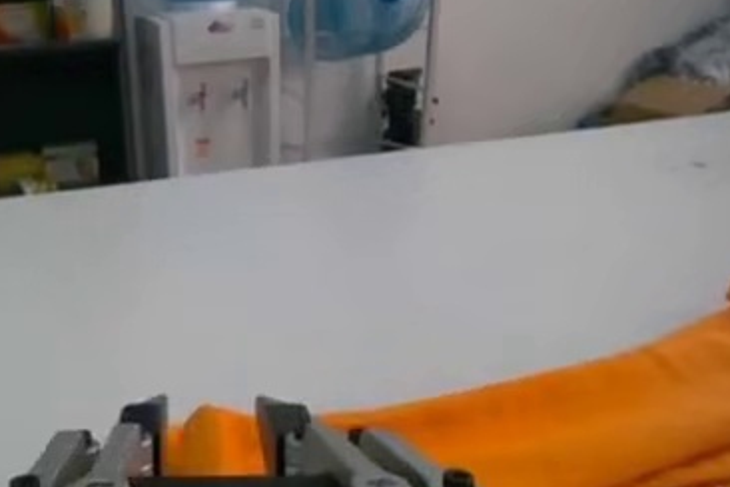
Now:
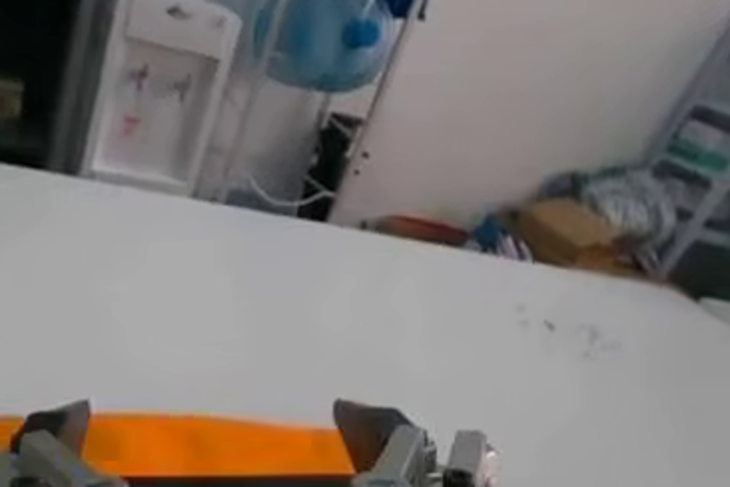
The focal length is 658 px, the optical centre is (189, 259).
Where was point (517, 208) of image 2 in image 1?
[608, 103]
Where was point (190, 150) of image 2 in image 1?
[265, 153]
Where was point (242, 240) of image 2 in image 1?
[367, 179]
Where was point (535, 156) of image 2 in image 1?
[610, 46]
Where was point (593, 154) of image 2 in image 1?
[673, 23]
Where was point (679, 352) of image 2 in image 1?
out of view
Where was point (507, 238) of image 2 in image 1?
hidden
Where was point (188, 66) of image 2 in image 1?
[241, 73]
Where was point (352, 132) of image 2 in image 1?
[414, 83]
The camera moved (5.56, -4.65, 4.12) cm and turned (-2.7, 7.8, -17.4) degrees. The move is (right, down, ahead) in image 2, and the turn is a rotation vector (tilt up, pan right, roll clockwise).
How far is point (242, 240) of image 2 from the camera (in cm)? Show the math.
Same point in image 1: (367, 179)
Lens distortion: small
Corrected for the turn = (367, 179) rotated by (2.7, -7.8, 17.4) degrees = (295, 193)
Disparity in x = 295 - 242 = 53 px
Pixels from centre = 295 - 189 = 106 px
Depth = (focal length * move right - pixels from centre * move ahead) / disparity = (658 * 5.56 - 106 * 4.12) / 53 = (3658.48 - 436.72) / 53 = 3221.76 / 53 = 60.8 cm
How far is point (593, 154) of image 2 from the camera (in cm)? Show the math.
Same point in image 1: (673, 23)
Lens distortion: small
Corrected for the turn = (673, 23) rotated by (2.7, -7.8, 17.4) degrees = (600, 143)
Disparity in y = 143 - 154 = -11 px
Pixels from centre = 143 - 259 = -116 px
Depth = (focal length * move down - pixels from centre * move ahead) / disparity = (658 * (-4.65) - (-116) * 4.12) / (-11) = (-3059.7 - (-477.92)) / (-11) = -2581.78 / (-11) = 234.7 cm
